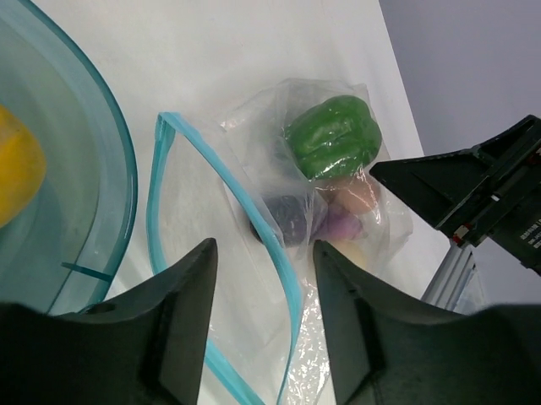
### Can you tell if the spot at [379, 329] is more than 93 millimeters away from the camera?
nope

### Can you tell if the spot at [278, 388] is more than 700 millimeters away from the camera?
nope

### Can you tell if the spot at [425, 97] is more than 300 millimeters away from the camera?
yep

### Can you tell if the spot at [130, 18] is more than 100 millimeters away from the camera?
yep

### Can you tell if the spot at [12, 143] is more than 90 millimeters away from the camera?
yep

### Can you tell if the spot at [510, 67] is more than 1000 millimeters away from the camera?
nope

